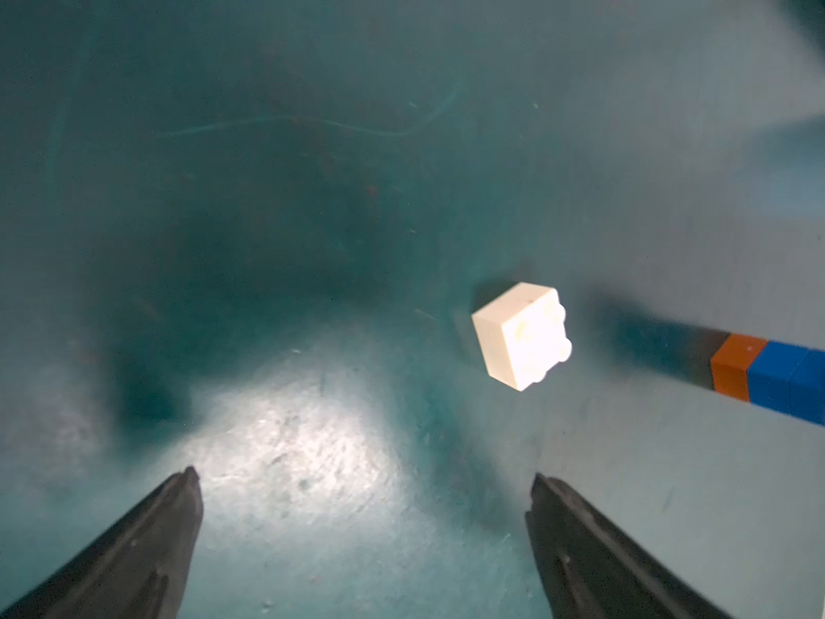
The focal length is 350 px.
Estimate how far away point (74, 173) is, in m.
0.09
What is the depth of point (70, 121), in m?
0.09
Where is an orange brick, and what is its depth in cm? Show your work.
Pixel: (731, 361)
Edge pixels: (725, 395), (744, 335)
Size in the image = sqrt((744 - 725)^2 + (395 - 335)^2) = 63 px
Actual size ≈ 4.2 cm
Depth = focal length * actual size / size in the image = 350 * 4.2 / 63 = 23.3 cm
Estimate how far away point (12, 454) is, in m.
0.10
